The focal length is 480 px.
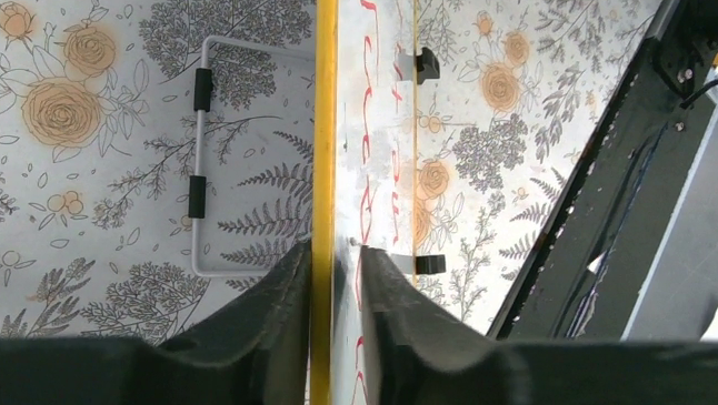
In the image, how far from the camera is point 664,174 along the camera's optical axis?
496 mm

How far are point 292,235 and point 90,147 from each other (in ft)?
0.440

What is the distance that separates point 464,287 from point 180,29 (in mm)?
278

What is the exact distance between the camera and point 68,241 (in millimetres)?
263

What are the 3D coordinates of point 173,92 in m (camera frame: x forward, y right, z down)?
(0.292, -0.115, -0.068)

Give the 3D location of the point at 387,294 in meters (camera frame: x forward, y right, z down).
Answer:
(0.103, 0.006, 0.020)

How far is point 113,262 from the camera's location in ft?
0.897

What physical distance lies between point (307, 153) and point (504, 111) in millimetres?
184

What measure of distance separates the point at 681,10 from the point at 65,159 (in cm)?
59.6

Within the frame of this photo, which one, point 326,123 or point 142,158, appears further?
point 142,158

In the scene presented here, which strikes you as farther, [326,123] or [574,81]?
[574,81]

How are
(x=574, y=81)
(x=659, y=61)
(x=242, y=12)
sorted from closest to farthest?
1. (x=242, y=12)
2. (x=574, y=81)
3. (x=659, y=61)

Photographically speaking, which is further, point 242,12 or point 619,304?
point 619,304

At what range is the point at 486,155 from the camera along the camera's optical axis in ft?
1.309

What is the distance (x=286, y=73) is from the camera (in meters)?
0.324

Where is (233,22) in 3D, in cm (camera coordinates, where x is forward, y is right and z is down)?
(31.0, -8.2, -11.8)

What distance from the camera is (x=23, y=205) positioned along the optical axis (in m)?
0.255

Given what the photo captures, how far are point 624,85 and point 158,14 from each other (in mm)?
437

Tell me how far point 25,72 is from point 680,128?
583mm

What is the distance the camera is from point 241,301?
0.097 meters

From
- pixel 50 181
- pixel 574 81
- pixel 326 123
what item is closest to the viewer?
pixel 326 123

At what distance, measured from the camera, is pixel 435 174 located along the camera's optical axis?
376 mm

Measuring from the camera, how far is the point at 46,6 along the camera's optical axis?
0.263 metres
